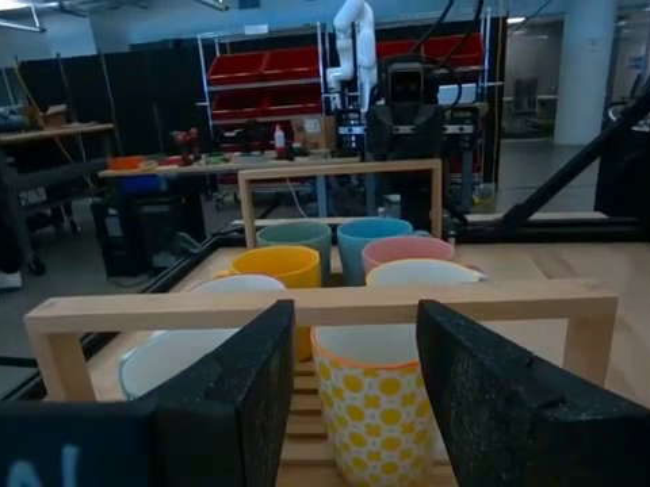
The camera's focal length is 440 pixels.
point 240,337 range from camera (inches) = 3.3
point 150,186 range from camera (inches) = 135.1
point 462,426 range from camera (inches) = 3.2
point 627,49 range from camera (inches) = 168.8
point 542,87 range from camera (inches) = 174.5
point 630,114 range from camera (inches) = 25.8
